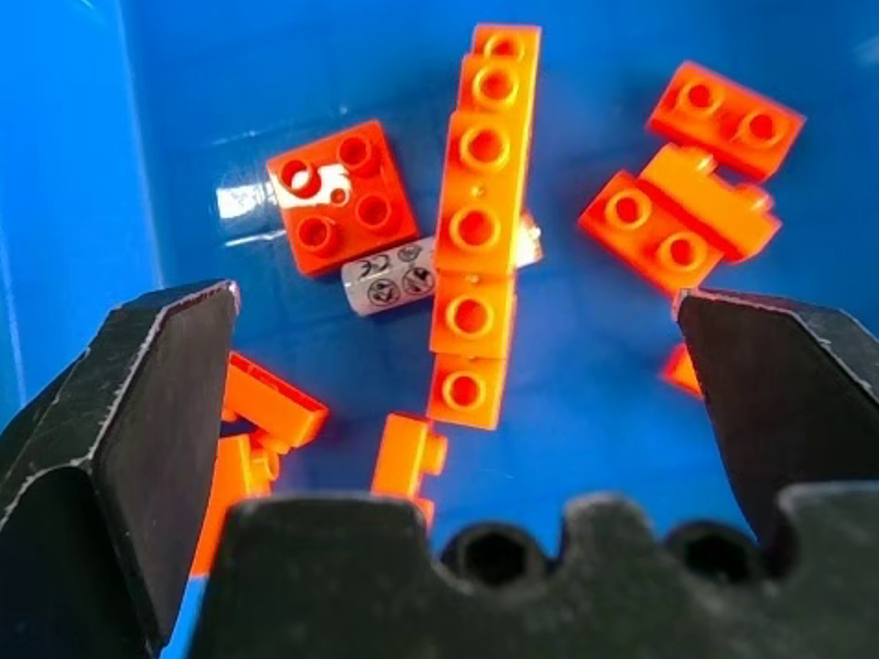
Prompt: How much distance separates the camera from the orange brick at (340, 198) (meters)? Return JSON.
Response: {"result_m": 0.178}

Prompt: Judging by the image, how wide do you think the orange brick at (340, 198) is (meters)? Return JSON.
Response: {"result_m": 0.030}

